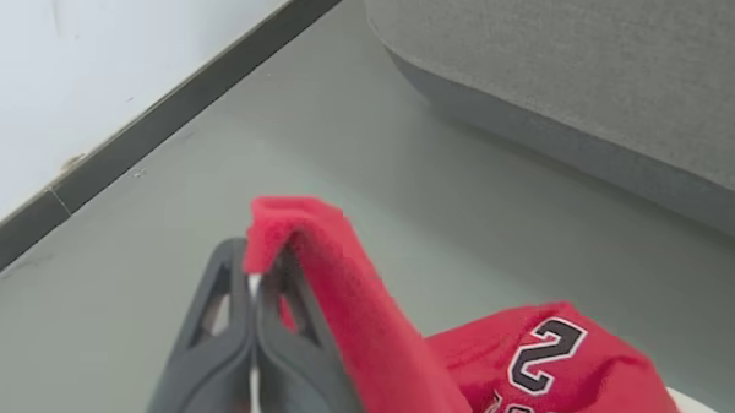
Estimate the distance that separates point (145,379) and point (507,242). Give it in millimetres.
~345 mm

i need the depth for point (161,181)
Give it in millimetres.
Estimated at 656 mm.

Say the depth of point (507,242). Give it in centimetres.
The camera is 55.5 cm from point (507,242).

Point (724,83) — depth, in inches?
Looks like 14.0 in.

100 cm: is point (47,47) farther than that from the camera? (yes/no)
No.

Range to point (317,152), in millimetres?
It's about 653 mm away.

